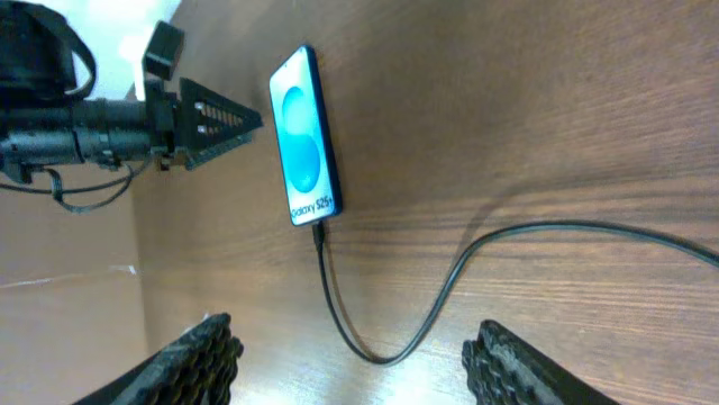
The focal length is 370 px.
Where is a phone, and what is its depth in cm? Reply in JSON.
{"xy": [296, 89], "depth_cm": 34.7}
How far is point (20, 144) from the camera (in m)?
0.29
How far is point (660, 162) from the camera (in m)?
0.16
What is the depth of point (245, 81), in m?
0.45
